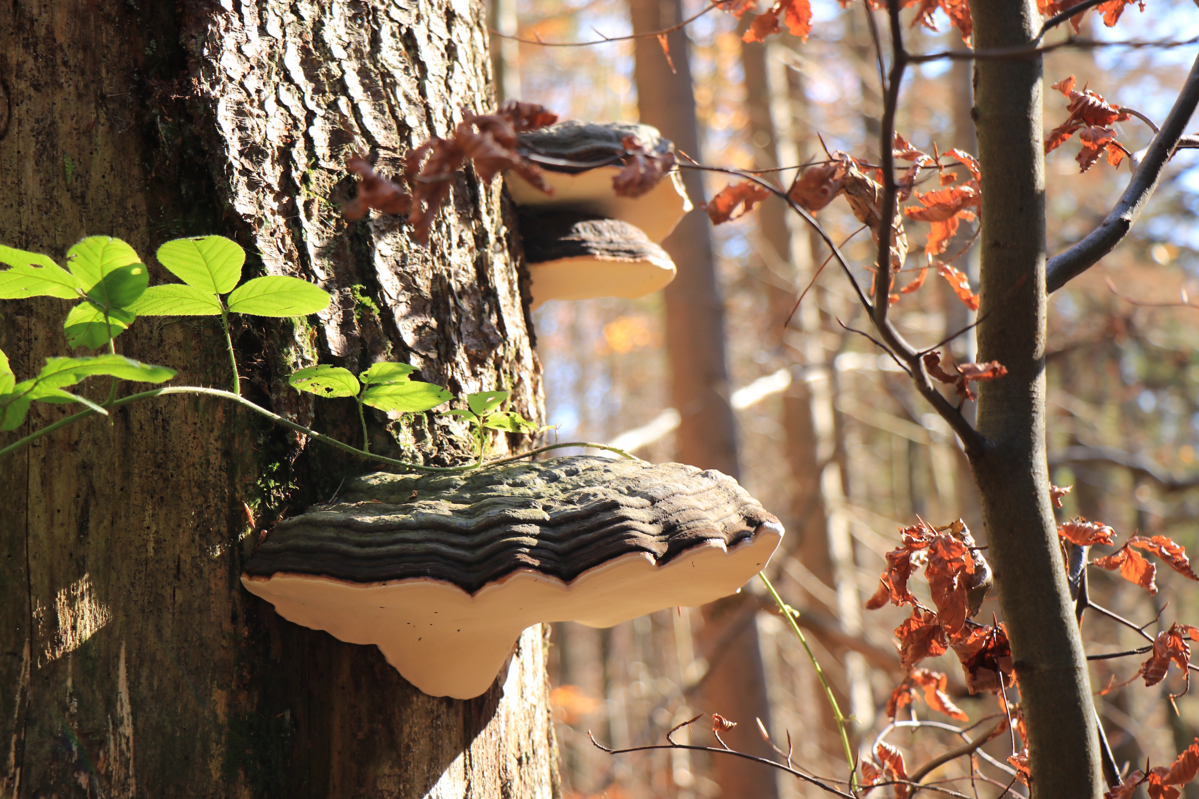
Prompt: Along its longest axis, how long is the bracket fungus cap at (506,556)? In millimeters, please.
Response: 265 mm

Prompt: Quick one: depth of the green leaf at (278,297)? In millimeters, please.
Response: 492 mm

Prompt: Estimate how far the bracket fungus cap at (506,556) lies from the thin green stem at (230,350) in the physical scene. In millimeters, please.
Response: 174 mm

